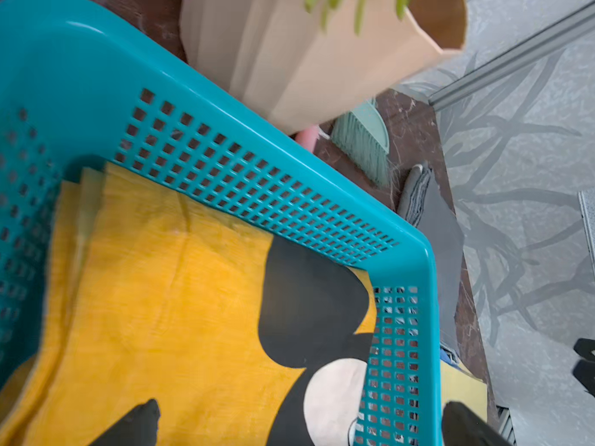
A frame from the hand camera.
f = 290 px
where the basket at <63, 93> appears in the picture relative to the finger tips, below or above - above
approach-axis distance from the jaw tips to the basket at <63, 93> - 9.0 cm
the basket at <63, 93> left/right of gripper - left
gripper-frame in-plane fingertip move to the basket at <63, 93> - left: 11.0 cm; up: 9.0 cm
